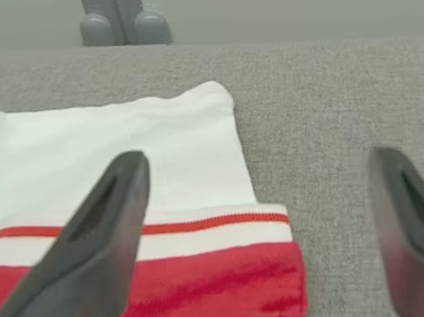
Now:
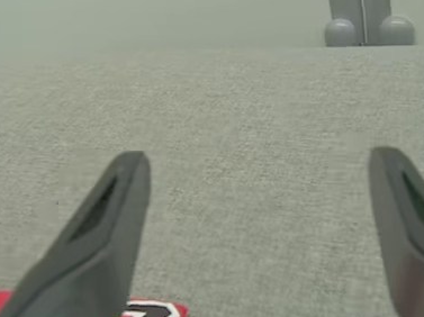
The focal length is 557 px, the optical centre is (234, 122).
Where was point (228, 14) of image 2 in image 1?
out of view
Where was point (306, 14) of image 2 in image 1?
[57, 11]
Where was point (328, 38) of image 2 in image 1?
[85, 35]
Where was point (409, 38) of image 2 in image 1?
[166, 33]
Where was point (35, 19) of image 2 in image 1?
out of view
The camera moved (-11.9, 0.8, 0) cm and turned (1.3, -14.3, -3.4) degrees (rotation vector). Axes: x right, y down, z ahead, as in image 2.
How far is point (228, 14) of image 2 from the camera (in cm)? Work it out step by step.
Same point in image 1: out of view, so can't triangulate
Estimated depth ≈ 72.7 cm
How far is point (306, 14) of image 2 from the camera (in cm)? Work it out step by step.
Same point in image 1: (57, 11)
Lens distortion: small
Without the rotation = (57, 11) rotated by (-1.3, 14.3, 3.4) degrees = (208, 23)
Disparity in x = 208 - 306 = -98 px
Pixels from centre = 208 - 234 = -26 px
Depth = (focal length * move right - pixels from centre * move ahead) / disparity = (557 * (-11.9) - (-26) * 0) / (-98) = (-6628.3 - 0) / (-98) = -6628.3 / (-98) = 67.6 cm
